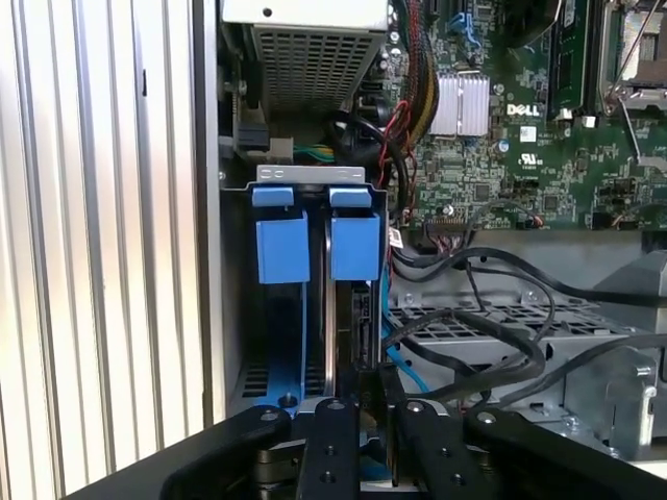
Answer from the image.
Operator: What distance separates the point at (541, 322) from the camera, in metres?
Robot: 0.284 metres
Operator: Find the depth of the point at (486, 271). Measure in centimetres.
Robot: 33.9 centimetres
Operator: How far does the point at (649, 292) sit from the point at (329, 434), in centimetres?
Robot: 26.6 centimetres
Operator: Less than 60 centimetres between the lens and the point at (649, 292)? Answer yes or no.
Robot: yes
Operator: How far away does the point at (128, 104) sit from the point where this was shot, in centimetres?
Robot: 30.0 centimetres
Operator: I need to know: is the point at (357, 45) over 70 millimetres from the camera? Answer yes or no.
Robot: yes
